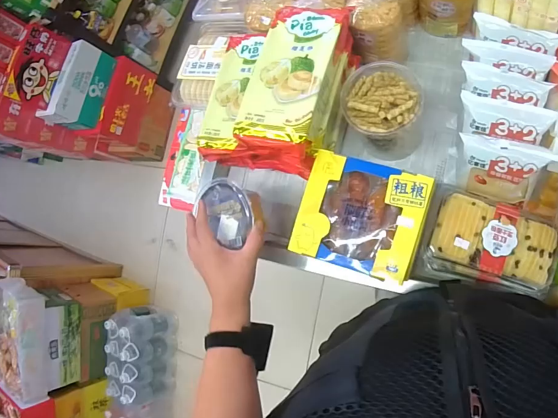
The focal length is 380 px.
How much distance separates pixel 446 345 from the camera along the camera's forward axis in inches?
8.84

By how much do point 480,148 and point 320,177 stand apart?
8.51 inches

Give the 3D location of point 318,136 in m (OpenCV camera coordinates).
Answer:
(0.054, -0.103, 0.532)

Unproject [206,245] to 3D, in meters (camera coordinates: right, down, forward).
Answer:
(-0.101, 0.048, 0.514)

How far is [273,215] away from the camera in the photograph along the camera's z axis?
0.677m

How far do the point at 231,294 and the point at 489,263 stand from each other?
354 millimetres

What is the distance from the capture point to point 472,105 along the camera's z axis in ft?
1.464

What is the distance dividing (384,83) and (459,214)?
21.8 centimetres

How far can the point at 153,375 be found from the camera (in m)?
1.370

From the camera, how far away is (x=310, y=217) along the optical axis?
50.7cm

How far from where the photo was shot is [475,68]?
0.450m

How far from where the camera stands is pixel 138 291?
5.152ft

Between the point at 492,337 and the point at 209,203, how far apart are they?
1.443 feet

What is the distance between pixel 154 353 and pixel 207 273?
108.5 centimetres

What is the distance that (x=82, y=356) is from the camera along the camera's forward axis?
4.001 feet

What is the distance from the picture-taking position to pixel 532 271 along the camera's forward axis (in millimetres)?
435

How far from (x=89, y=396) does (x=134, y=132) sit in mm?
1067

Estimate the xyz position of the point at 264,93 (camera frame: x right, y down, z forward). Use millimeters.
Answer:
(-26, -160, 507)
